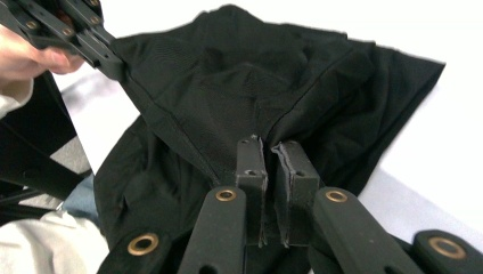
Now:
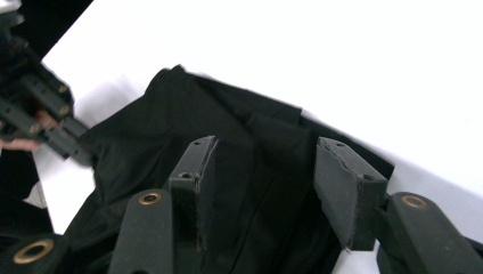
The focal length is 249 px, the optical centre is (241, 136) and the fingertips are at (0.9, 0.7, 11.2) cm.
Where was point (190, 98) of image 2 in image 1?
[237, 24]
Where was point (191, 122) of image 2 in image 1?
[237, 41]
